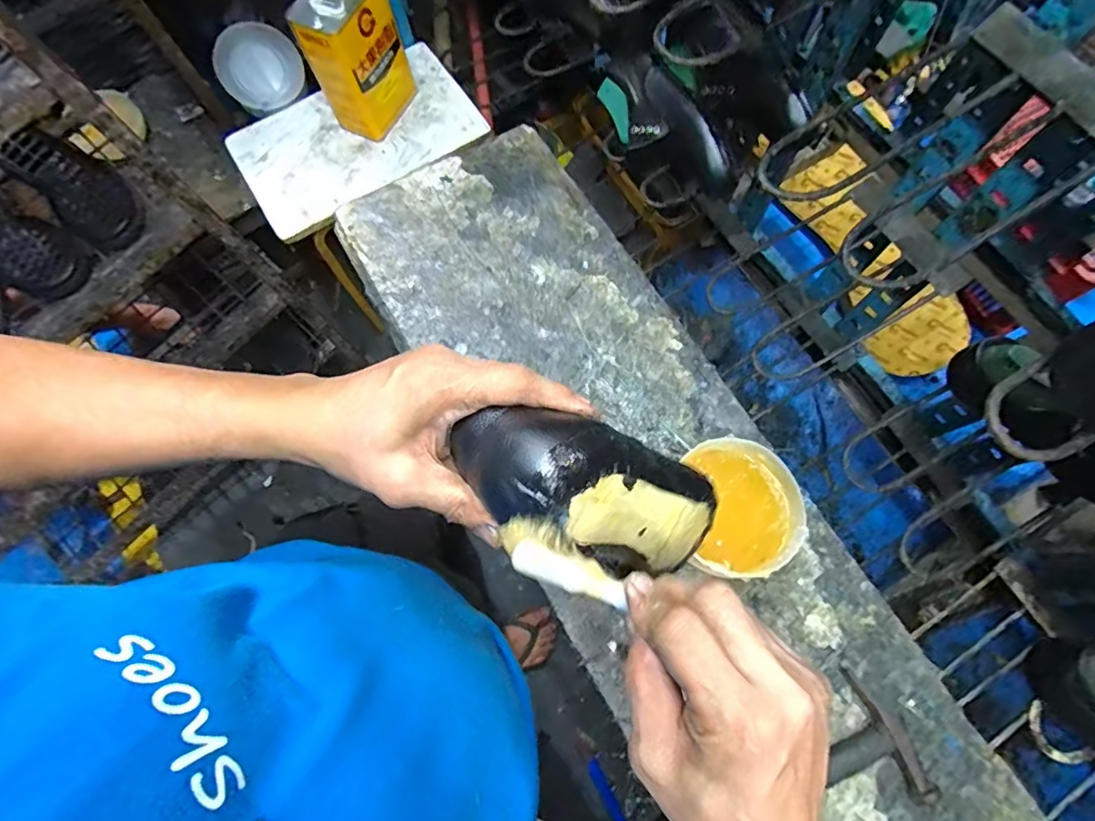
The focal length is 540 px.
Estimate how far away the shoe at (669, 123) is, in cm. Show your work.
Edges: (606, 65), (727, 191)
Real size parallel to the image plane ≈ 24.9 cm
Apparent size = √((727 - 606)² + (191 - 65)²) = 175 px
Depth = focal length × real size / apparent size = 540 × 24.9 / 175 = 76.8 cm
